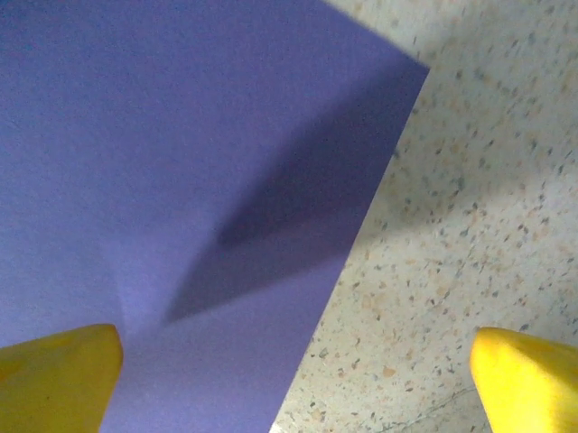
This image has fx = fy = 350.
- lateral move to align with the purple paper seen at (197, 148): Left 3 cm
- Aim at the purple paper seen at (197, 148) image vertical direction: Up
- depth to the purple paper seen at (197, 148): 9 cm
